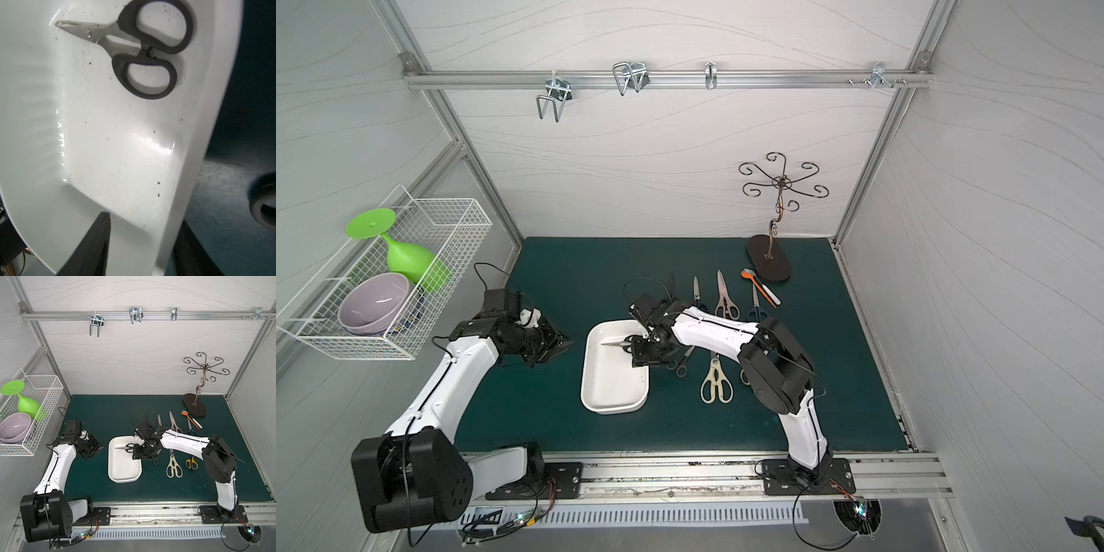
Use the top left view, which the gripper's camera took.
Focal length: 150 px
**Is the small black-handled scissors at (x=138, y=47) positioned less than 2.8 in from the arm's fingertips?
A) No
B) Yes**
A) No

